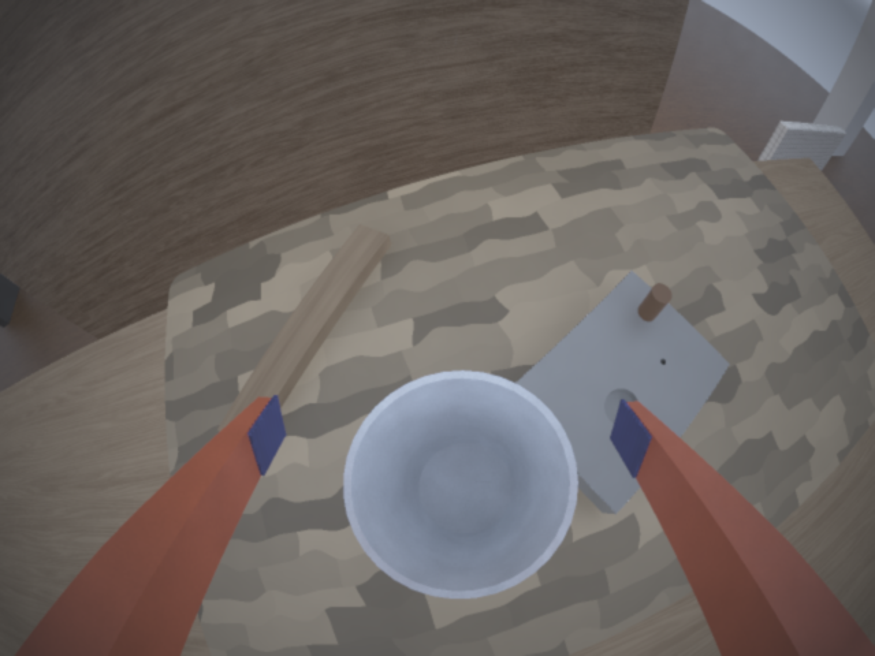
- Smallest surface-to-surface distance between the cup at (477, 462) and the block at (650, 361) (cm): 1.5
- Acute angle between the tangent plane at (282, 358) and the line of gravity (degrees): 90
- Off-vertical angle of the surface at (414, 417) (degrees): 8
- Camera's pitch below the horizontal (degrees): 64
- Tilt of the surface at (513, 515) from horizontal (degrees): 81
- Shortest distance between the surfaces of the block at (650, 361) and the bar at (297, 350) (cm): 12.5
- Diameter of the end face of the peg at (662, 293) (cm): 1.3
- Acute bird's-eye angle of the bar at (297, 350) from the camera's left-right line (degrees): 61
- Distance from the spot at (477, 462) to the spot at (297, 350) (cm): 13.6
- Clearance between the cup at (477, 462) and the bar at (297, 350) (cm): 9.8
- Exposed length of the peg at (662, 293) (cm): 2.4
